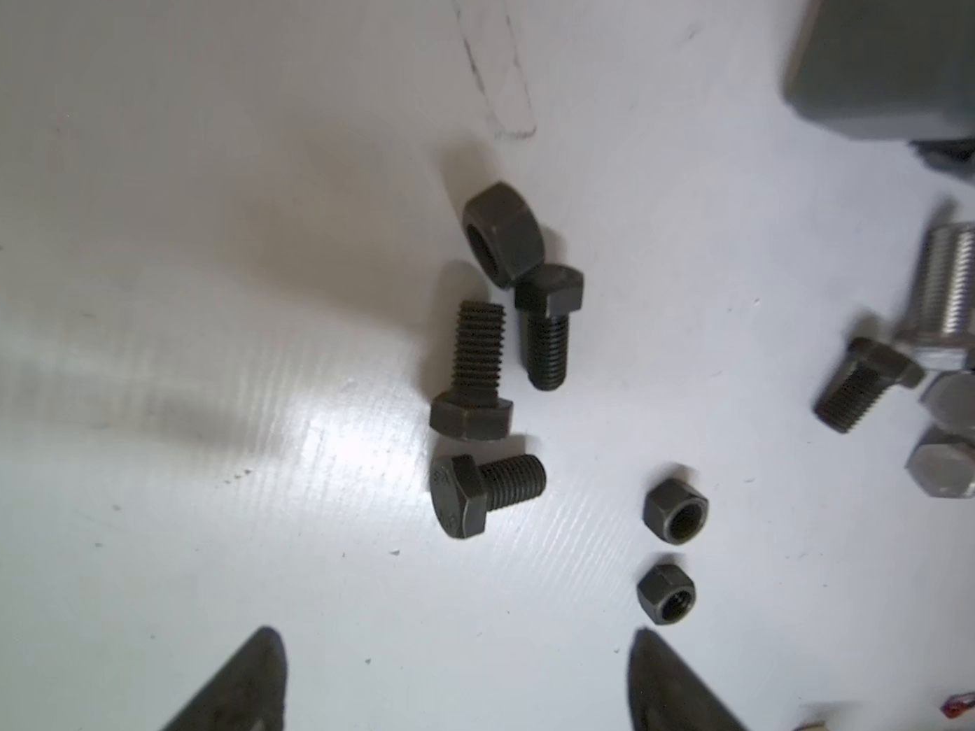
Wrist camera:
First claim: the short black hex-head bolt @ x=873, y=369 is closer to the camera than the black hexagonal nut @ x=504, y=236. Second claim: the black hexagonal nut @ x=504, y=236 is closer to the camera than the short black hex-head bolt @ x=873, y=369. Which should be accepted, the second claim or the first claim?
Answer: the second claim
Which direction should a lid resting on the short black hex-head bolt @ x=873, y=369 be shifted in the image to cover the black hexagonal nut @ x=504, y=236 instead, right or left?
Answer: left
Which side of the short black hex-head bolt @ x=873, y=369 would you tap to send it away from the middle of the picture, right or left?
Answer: left
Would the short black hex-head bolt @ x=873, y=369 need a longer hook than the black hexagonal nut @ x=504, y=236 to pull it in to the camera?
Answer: yes
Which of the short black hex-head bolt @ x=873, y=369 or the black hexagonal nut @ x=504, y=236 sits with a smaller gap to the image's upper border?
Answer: the black hexagonal nut
